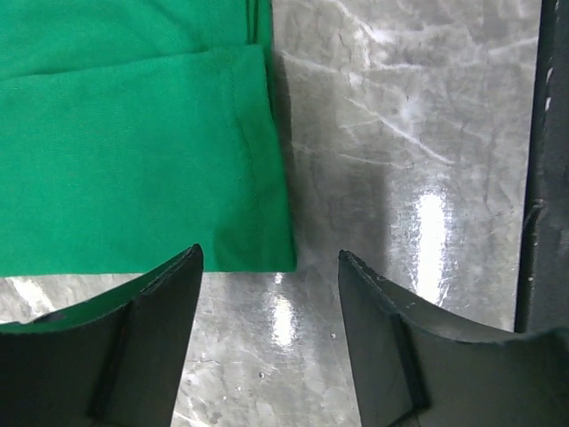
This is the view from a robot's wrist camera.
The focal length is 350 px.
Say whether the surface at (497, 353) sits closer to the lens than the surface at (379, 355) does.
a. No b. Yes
b
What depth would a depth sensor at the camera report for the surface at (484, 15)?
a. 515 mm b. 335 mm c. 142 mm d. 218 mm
c
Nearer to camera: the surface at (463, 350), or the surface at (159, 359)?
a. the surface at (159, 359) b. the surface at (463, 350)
b
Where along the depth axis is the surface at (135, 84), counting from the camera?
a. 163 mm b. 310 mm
a
